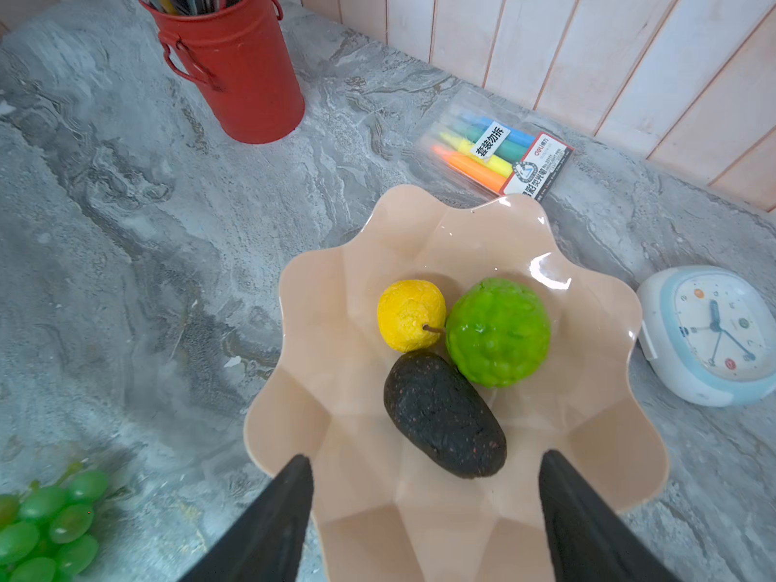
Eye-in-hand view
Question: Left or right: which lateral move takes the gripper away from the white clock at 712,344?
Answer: Left.

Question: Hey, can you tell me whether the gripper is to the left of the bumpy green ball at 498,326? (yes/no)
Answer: Yes.

